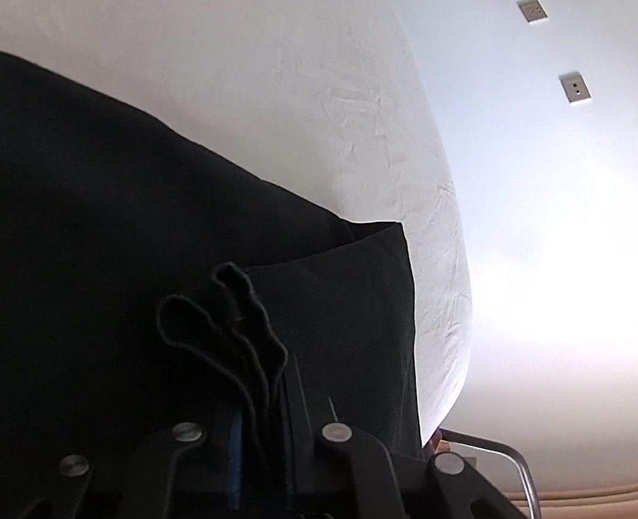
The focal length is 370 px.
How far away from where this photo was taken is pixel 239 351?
0.366 ft

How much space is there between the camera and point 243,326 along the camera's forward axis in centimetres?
11.8

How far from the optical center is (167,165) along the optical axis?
135 mm

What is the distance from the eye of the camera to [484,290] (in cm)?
147.9

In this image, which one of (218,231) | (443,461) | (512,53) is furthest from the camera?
(512,53)

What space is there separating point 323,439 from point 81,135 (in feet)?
0.398

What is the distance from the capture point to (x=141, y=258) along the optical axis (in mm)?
117

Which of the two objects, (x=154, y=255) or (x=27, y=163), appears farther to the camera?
(x=154, y=255)

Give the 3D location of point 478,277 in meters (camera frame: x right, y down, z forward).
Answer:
(0.672, 0.074, 1.470)

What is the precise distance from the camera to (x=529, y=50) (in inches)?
43.87

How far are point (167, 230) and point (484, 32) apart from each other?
60.98 inches

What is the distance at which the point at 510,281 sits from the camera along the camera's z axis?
142.4 cm

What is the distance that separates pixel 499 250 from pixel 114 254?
1511 mm

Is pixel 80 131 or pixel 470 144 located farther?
pixel 470 144

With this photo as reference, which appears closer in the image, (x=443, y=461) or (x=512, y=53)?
(x=443, y=461)

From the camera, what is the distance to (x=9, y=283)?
8.0cm

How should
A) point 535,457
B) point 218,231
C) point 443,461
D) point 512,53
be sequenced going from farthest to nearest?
point 535,457 → point 512,53 → point 218,231 → point 443,461

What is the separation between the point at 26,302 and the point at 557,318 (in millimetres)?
1779

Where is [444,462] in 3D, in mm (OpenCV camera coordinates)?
(29, 44, 70)

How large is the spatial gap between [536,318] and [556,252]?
1.041 feet

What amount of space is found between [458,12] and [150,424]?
1658 millimetres

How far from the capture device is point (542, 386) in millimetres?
1573

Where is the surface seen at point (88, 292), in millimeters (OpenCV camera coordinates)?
(-72, 10, 101)
